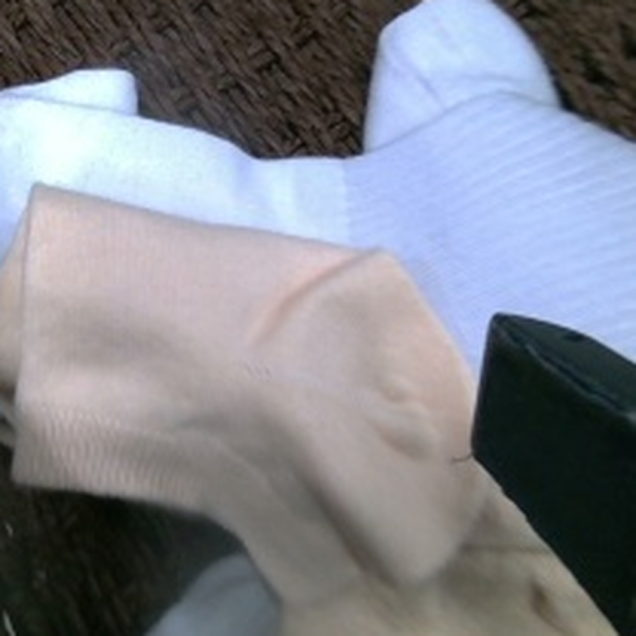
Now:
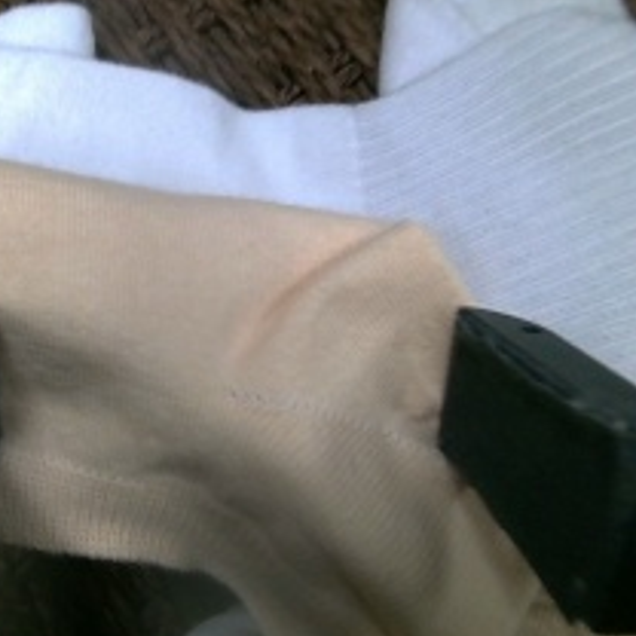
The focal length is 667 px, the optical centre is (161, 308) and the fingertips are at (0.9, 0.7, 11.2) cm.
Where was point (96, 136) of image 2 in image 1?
[141, 176]
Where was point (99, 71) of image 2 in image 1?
[143, 126]
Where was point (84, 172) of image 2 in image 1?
[134, 203]
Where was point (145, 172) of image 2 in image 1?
[180, 205]
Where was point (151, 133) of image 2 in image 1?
[184, 175]
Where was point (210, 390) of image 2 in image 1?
[230, 365]
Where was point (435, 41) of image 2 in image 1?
[407, 110]
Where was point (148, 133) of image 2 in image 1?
[182, 175]
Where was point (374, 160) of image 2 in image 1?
[357, 203]
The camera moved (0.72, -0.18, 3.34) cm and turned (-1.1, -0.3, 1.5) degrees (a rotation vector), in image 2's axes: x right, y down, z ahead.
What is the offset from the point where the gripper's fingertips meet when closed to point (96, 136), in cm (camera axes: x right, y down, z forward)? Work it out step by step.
Same point in image 1: (141, 176)
Lens distortion: small
With the camera's turn undone = (141, 176) rotated by (1.1, 0.3, -1.5) degrees = (141, 163)
Shift in x = 141 − 96 = 45 px
Pixels from centre = 141 − 161 = -20 px
Depth = (focal length × move right − pixels from centre × move ahead) ÷ shift = (667 × 0.72 − (-20) × 3.34) ÷ 45 = (480.24 − (-66.8)) ÷ 45 = 547.04 ÷ 45 = 12.2 cm
Right of the camera = (x − centre x) × depth ÷ focal length = (96 − 161) × 12.2 ÷ 667 = -1.2 cm
Down from the camera = (y − centre y) × depth ÷ focal length = (136 − 308) × 12.2 ÷ 667 = -3.1 cm
Offset = (right, down, depth) − fingertips = (-1.2, -3.1, 12.2) − (0.9, 0.7, 11.2) = (-2.1, -3.8, 1.0) cm
Would the fingertips close on that exact spot? no
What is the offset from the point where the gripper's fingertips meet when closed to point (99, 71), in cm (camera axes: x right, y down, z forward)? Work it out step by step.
Same point in image 1: (143, 126)
Lens distortion: small
With the camera's turn undone = (143, 126) rotated by (1.1, 0.3, -1.5) degrees = (141, 113)
Shift in x = 141 − 99 = 42 px
Pixels from centre = 141 − 161 = -20 px
Depth = (focal length × move right − pixels from centre × move ahead) ÷ shift = (667 × 0.72 − (-20) × 3.34) ÷ 42 = (480.24 − (-66.8)) ÷ 42 = 547.04 ÷ 42 = 13.0 cm
Right of the camera = (x − centre x) × depth ÷ focal length = (99 − 161) × 13.0 ÷ 667 = -1.2 cm
Down from the camera = (y − centre y) × depth ÷ focal length = (71 − 308) × 13.0 ÷ 667 = -4.6 cm
Offset = (right, down, depth) − fingertips = (-1.2, -4.6, 13.0) − (0.9, 0.7, 11.2) = (-2.1, -5.3, 1.8) cm
Would the fingertips close on that exact spot? no
